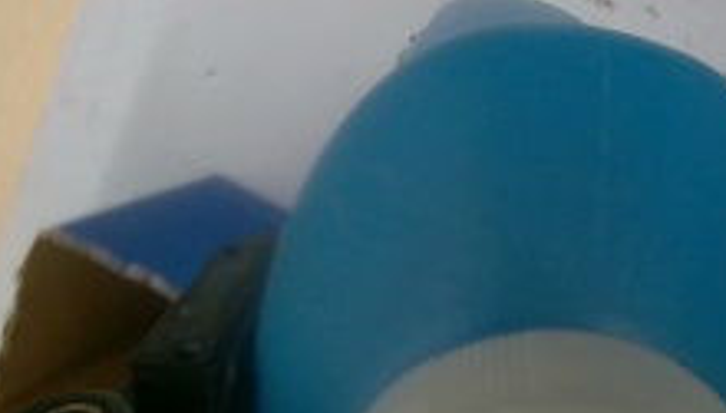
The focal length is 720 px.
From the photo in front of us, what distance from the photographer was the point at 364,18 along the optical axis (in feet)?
1.360

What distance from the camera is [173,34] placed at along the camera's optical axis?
44.0 cm

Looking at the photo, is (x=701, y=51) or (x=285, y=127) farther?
(x=285, y=127)

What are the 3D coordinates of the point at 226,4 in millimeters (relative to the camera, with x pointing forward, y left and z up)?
(430, 79, 118)

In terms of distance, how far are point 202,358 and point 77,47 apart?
428mm

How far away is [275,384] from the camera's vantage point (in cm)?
7.8

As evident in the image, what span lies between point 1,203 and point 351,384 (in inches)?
18.91

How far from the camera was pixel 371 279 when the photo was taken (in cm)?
7.4

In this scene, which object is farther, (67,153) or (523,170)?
(67,153)

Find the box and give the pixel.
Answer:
(127, 272)

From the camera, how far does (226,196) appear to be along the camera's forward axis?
42.6 centimetres

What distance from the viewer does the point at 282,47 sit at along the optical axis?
42.8 cm

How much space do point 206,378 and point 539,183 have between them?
0.039m

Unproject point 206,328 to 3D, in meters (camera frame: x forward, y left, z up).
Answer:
(0.080, 0.017, -0.014)

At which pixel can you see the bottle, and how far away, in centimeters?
[542, 269], 6.8 centimeters

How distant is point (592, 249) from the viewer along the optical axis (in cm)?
6.9

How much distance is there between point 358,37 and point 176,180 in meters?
0.146

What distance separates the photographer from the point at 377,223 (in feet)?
0.246
